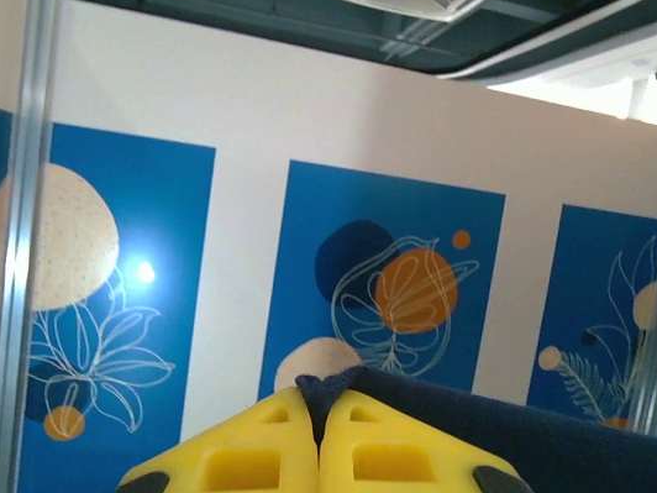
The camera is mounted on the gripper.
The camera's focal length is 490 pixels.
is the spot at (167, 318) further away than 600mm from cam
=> Yes
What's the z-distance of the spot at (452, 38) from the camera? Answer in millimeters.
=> 4345mm
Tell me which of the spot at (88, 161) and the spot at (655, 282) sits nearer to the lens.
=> The spot at (88, 161)
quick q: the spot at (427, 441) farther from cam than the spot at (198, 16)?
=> No
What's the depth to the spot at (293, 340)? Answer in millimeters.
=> 861mm
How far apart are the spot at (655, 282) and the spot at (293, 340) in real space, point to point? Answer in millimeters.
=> 762mm
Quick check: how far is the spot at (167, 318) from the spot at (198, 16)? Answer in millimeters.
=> 3548mm
